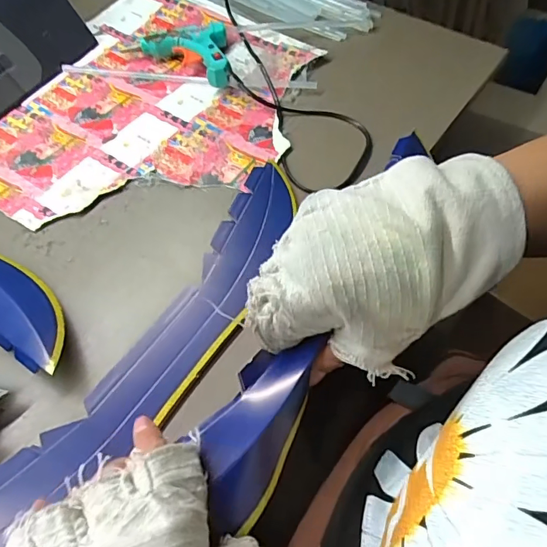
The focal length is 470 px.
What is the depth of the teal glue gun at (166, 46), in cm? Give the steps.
Opposite edges: (139, 46), (227, 46)
True span ~ 10.4 cm
Span in pixels = 227 - 139 = 88 px
Distance from the camera = focal length * true span / span in pixels = 470 * 10.4 / 88 = 55.5 cm
